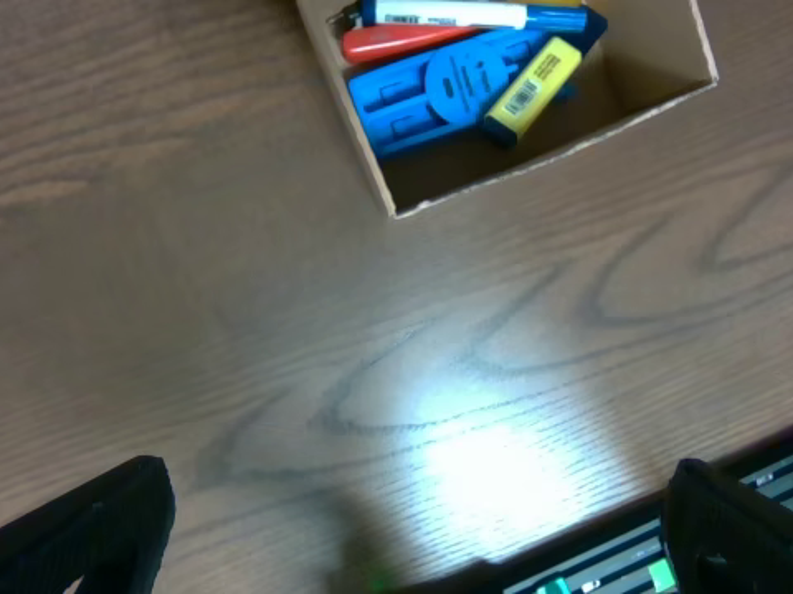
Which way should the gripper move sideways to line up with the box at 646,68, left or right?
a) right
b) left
a
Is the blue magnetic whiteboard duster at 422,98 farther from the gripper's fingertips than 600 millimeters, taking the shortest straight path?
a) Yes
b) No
b
